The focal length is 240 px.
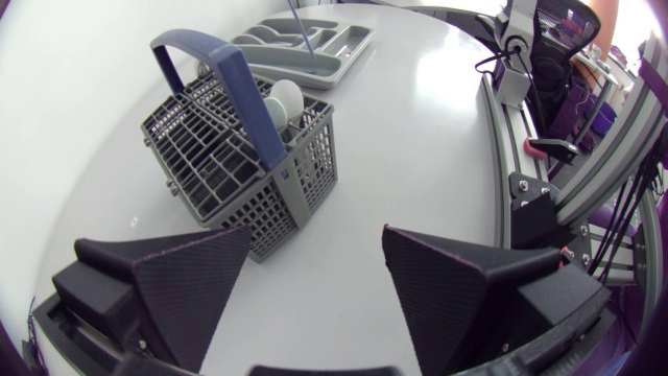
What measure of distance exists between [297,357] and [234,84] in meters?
0.24

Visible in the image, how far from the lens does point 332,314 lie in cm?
20.6

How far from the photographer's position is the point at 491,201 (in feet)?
0.83

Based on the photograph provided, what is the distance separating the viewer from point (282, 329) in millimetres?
201

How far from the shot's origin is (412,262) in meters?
0.07

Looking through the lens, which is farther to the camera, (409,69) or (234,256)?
(409,69)

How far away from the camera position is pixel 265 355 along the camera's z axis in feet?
0.60

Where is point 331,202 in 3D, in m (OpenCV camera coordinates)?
(0.009, 0.038, 0.285)

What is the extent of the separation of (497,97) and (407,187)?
0.24 meters

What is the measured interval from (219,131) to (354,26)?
499 millimetres

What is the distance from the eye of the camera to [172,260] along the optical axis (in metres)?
0.05

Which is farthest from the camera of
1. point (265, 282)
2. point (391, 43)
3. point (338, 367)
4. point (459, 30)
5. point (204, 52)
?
point (459, 30)

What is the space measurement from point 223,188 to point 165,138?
122mm

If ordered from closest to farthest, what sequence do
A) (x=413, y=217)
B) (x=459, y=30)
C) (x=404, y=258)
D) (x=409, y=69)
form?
1. (x=404, y=258)
2. (x=413, y=217)
3. (x=409, y=69)
4. (x=459, y=30)

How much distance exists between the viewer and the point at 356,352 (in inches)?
7.07

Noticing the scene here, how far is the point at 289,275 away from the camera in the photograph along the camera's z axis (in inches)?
9.30

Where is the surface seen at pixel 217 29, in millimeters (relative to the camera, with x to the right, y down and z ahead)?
(-429, -566, 761)

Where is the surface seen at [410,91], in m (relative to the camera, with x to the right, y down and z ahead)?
(0.159, -0.145, 0.398)

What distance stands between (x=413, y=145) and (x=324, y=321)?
0.26 m

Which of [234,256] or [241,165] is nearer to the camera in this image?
[234,256]

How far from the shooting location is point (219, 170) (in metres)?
0.18

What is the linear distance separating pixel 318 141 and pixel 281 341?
0.20 meters

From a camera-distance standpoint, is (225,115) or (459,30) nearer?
(225,115)
